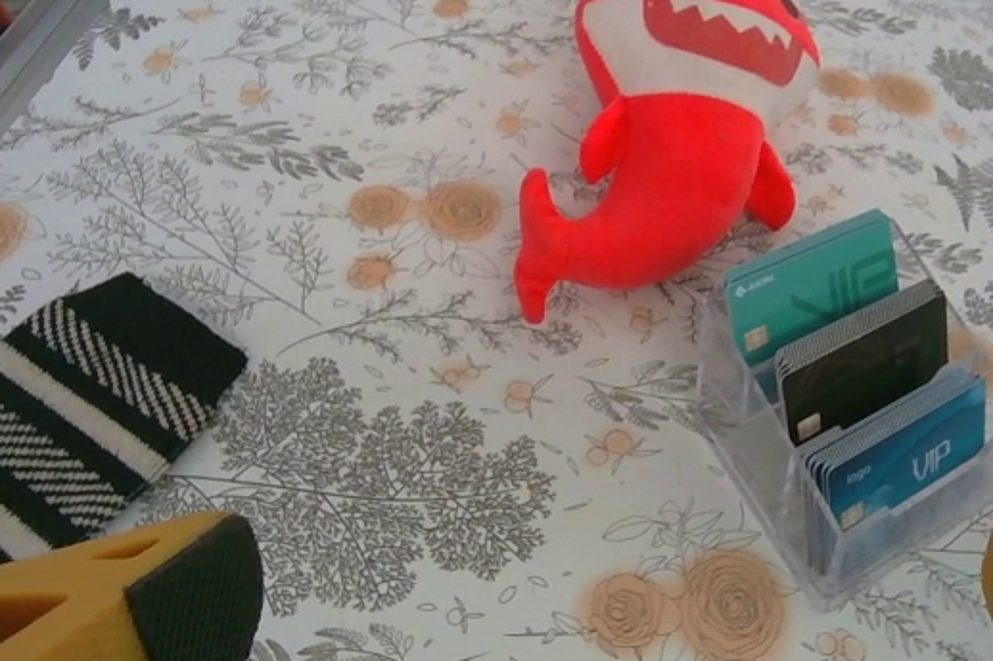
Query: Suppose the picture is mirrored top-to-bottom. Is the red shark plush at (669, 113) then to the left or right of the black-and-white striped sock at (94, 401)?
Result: Right.
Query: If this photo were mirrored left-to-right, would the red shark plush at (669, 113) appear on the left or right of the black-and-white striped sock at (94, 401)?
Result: Left.
